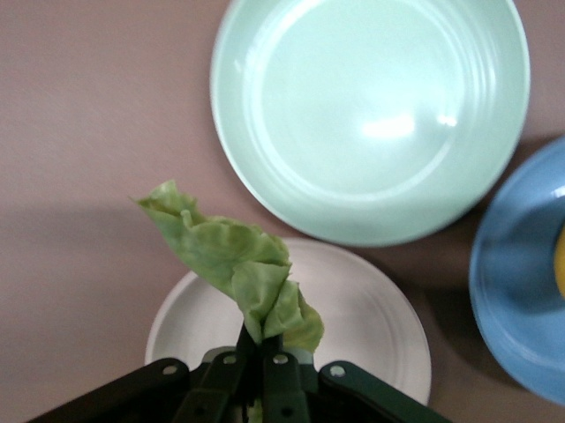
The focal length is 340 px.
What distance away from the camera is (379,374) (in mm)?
247

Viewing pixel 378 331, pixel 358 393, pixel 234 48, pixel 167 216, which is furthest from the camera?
pixel 378 331

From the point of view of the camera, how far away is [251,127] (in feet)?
0.755

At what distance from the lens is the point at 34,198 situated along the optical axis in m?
0.249

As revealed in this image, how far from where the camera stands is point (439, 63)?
0.748 ft

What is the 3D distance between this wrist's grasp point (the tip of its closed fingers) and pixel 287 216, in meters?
0.089

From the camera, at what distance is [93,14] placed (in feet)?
0.766

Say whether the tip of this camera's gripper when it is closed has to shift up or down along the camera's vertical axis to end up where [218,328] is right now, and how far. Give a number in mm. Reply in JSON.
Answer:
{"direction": "down", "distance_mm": 21}

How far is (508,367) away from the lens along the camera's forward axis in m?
0.226

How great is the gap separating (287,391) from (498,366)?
24.0 cm

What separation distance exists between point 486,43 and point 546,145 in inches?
3.31

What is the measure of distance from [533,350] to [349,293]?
13.7 cm

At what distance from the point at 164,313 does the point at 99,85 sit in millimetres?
170

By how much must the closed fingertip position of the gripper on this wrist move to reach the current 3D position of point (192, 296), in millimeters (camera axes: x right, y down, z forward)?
(-57, -3, 83)

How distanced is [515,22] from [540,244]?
0.145m

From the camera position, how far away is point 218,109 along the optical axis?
8.53 inches

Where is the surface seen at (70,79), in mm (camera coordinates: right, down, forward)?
(-152, -96, 239)

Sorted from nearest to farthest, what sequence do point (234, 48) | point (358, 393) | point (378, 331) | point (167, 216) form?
point (358, 393)
point (167, 216)
point (234, 48)
point (378, 331)

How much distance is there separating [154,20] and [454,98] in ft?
0.693

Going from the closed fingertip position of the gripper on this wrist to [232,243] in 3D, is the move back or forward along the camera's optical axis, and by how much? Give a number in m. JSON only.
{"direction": "back", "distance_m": 0.025}

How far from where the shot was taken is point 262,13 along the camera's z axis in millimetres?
218

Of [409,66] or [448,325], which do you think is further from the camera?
[448,325]

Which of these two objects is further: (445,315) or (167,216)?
(445,315)

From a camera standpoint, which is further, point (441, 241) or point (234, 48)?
point (441, 241)

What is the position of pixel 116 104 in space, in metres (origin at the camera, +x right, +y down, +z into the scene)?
(-0.120, -0.079, 0.241)

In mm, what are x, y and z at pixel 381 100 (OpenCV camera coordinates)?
(66, -79, 232)

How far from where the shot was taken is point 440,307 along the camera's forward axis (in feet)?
0.831
